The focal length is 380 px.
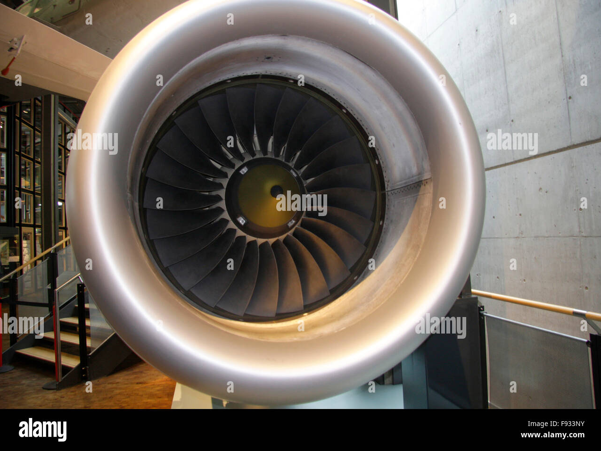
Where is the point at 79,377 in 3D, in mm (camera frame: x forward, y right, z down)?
(3851, -2248, 1547)

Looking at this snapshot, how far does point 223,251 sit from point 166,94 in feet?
2.29

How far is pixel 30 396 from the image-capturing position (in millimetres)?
3496

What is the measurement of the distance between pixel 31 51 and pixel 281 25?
1391 millimetres

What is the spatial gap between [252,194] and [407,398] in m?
1.34

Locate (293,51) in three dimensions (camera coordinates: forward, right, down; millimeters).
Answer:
(1308, -24, -603)

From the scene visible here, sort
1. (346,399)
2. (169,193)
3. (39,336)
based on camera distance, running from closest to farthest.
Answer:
(169,193), (346,399), (39,336)

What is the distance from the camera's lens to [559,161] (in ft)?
7.63

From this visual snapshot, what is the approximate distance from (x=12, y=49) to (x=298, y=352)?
187 centimetres

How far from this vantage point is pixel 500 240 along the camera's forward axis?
112 inches

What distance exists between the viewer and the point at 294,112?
1.70 meters

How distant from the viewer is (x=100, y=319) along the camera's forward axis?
4034 millimetres

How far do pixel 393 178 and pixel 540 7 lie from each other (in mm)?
1860

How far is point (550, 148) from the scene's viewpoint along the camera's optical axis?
2382mm

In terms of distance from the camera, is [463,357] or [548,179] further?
[548,179]

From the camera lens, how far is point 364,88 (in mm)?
1384

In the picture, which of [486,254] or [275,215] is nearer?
[275,215]

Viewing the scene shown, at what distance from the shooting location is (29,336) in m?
4.75

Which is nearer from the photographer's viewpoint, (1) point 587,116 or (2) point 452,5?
(1) point 587,116

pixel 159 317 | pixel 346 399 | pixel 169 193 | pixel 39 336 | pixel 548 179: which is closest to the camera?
pixel 159 317

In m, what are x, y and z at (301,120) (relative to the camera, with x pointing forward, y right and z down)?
(1.69, 0.01, -0.47)

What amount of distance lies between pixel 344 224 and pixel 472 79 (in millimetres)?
2192

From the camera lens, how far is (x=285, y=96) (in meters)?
1.64
